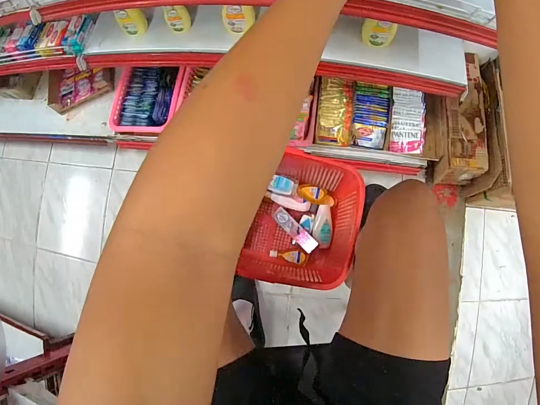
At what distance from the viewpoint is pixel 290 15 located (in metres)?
0.203

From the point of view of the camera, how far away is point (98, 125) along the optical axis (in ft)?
2.977

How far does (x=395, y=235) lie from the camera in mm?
389

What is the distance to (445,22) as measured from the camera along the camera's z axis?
16.82 inches

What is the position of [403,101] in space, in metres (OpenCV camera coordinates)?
(0.357, -0.277, 0.849)

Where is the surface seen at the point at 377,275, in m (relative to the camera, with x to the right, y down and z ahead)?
(0.129, 0.089, 0.393)

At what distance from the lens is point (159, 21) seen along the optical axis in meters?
0.667

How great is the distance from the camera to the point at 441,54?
2.081 ft

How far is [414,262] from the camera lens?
1.221 feet

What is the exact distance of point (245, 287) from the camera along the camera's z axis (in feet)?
2.960

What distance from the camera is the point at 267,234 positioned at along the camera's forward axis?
0.955 m
